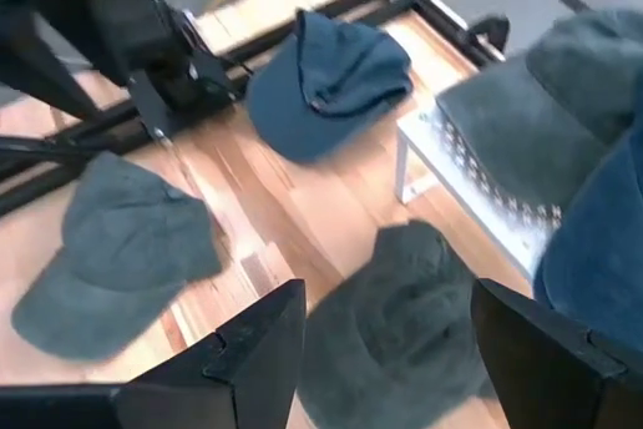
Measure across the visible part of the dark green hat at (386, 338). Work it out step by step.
Real span ~ 15.8 cm
Opposite edges: (350, 276), (435, 421)
Span in pixels = sqrt((435 - 350)**2 + (421 - 276)**2) = 168 px
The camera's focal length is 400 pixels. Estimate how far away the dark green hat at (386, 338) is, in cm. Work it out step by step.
Depth = focal length * real span / span in pixels = 400 * 15.8 / 168 = 37.6 cm
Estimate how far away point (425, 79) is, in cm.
55.7
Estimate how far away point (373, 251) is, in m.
0.441
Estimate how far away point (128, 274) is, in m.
0.412
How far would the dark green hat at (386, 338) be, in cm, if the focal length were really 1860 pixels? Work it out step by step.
Depth = focal length * real span / span in pixels = 1860 * 15.8 / 168 = 174.9 cm
